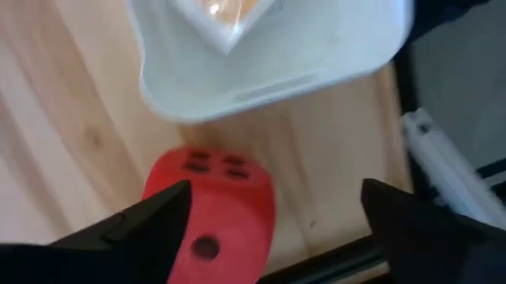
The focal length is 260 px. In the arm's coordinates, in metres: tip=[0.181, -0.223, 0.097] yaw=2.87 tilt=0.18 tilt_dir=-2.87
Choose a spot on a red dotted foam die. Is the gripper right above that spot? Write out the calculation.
Red dotted foam die: pixel (213, 217)
Going straight down, the gripper lands at: (247, 134)
Error right in the picture: about -0.028 m
Error up in the picture: about -0.029 m
Picture right, in the arm's axes = (cos(yaw), sin(yaw)) = (cos(2.87), sin(2.87)) = (-0.963, 0.268)
Picture up, in the arm's axes = (-sin(yaw), cos(yaw)) = (-0.268, -0.963)
Move = error right * picture right + error up * picture up = -0.028 * (-0.963, 0.268) + (-0.029) * (-0.268, -0.963) = (0.035, 0.020) m
Goal = tip + move = (0.181, -0.223) + (0.035, 0.020) = (0.216, -0.203) m
Distance to move = sqrt(0.035^2 + 0.020^2) = 0.040 m
Lined up (within 0.02 m)? 0.040 >= 0.02, so no
